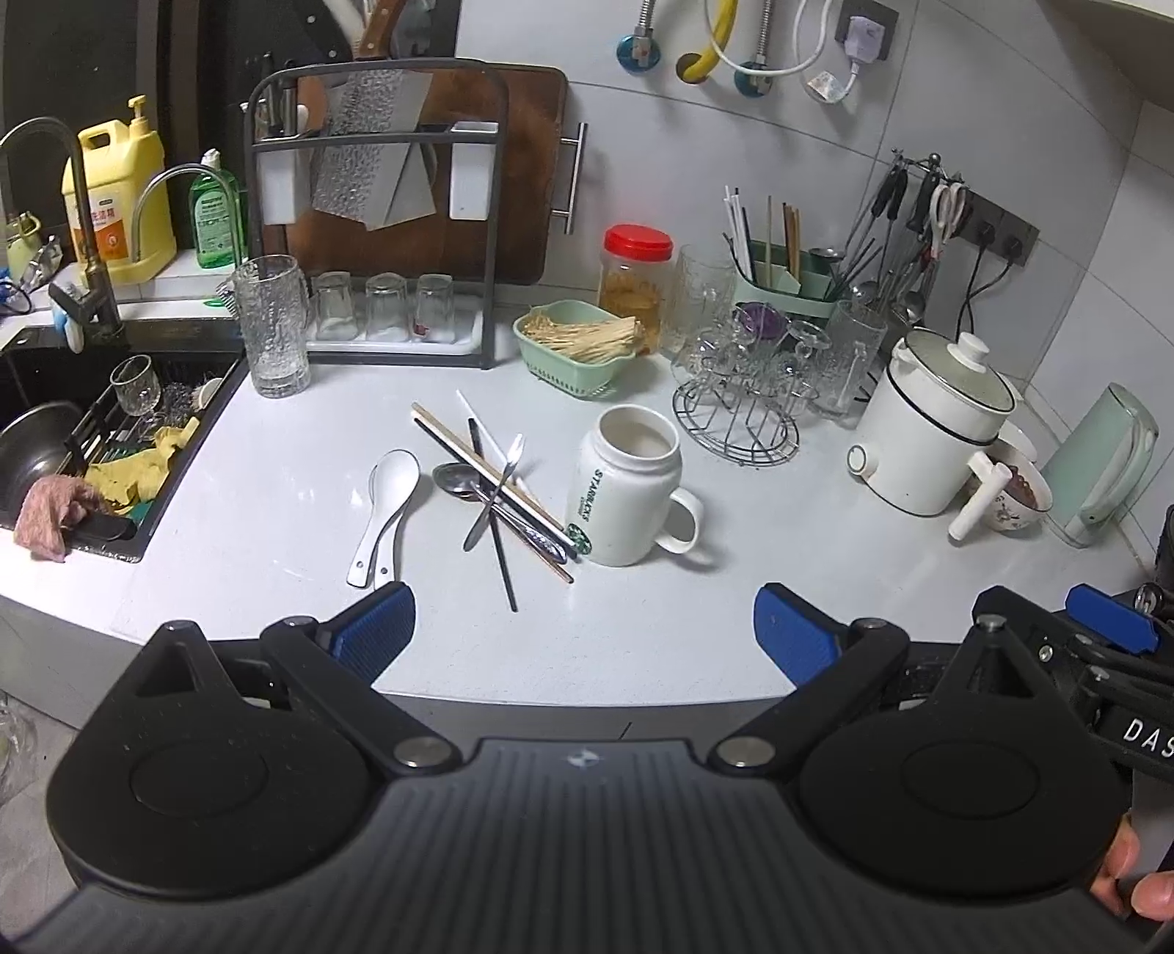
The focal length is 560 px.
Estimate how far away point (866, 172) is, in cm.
66.3
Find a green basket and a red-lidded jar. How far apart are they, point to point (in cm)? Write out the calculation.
Green basket: at (577, 346), depth ≈ 64.7 cm
Red-lidded jar: at (635, 276), depth ≈ 68.4 cm
Gap across the image ≈ 12.6 cm
Depth gap = 68.4 - 64.7 = 3.7 cm
Straight-line distance = √(gap across the image² + depth gap²) = √(12.6² + 3.7²) = 13.1 cm
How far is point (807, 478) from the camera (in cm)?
62.4
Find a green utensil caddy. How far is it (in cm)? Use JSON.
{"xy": [786, 276], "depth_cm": 70.6}
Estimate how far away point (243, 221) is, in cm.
63.7
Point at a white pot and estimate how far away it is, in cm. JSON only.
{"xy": [936, 434], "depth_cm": 52.5}
